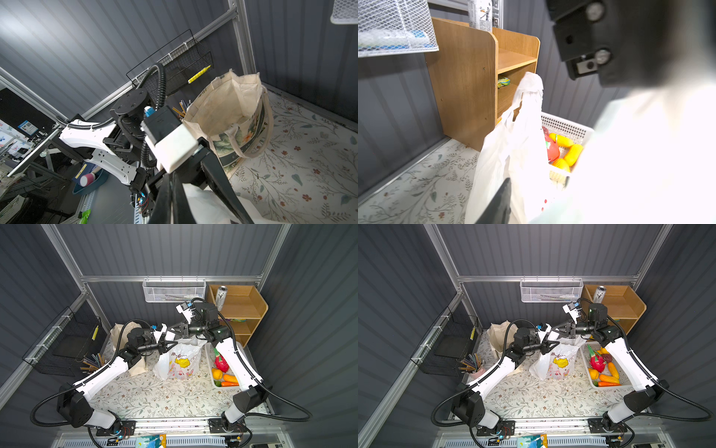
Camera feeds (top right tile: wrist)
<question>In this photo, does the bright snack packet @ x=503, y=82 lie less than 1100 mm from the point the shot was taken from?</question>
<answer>yes</answer>
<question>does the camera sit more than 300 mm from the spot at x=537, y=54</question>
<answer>yes</answer>
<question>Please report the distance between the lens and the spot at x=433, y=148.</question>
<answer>488 mm</answer>
